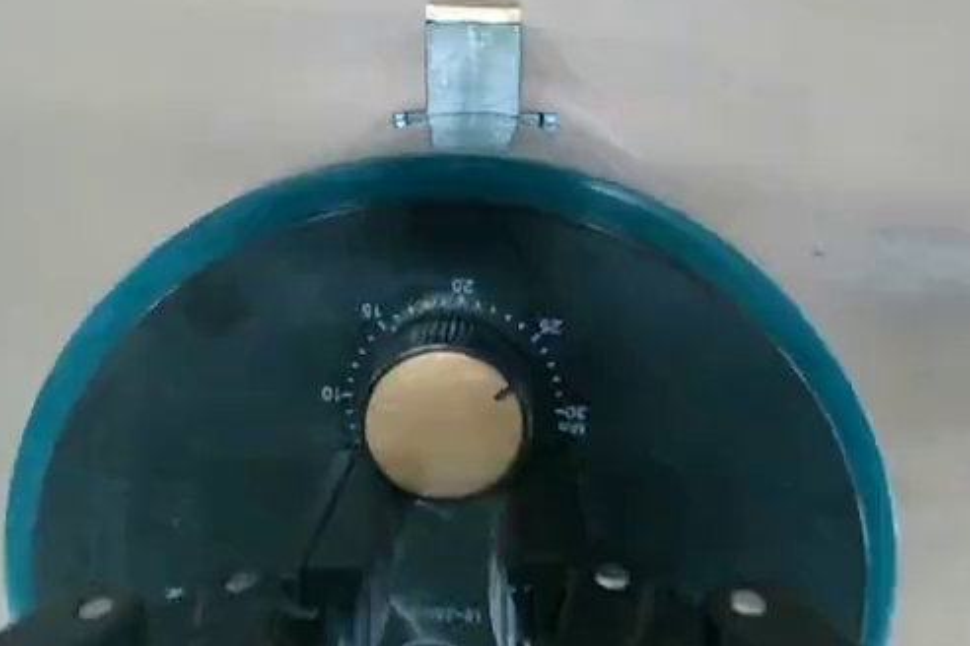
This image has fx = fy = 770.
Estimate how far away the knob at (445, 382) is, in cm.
15.1
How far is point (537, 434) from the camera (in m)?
0.167
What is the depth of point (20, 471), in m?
0.173
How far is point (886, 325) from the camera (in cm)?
43.4
